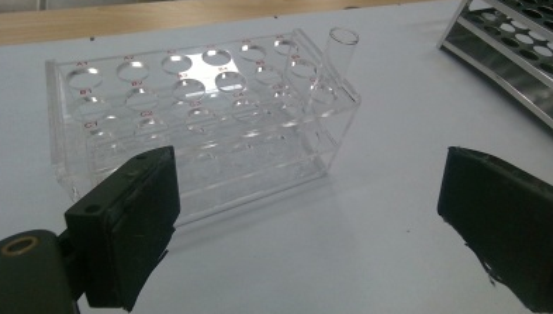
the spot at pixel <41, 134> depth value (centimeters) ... 22
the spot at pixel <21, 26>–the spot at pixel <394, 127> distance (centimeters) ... 40
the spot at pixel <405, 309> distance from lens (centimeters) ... 18
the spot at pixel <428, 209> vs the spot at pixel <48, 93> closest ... spot at pixel <48, 93>
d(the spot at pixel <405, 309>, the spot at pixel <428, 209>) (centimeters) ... 8
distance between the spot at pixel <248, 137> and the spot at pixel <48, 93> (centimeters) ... 10
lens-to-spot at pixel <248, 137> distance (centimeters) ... 15
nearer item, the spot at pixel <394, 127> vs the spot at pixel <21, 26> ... spot at pixel <394, 127>
